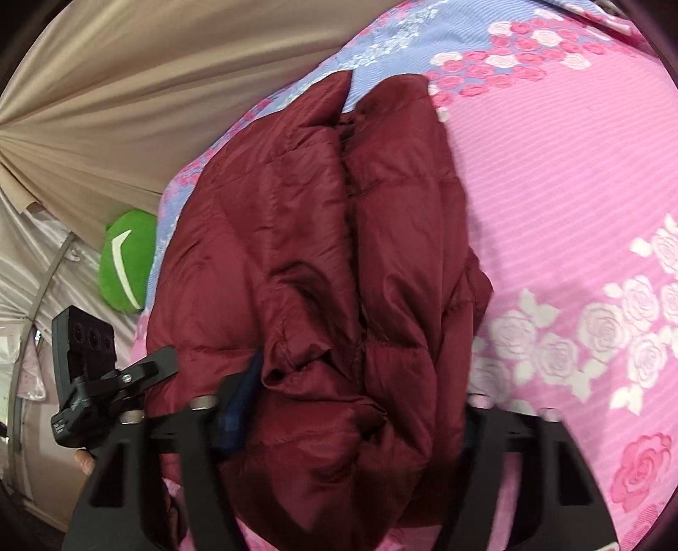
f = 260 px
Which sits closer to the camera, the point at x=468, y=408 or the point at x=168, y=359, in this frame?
The point at x=468, y=408.

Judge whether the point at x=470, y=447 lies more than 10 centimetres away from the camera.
No.

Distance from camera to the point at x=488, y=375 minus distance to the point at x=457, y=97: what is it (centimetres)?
-8.1 centimetres.

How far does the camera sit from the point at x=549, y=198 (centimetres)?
10.6 centimetres.

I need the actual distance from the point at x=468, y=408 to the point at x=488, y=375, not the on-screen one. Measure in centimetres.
3.4 centimetres.

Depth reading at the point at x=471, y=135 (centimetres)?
15.7 centimetres.

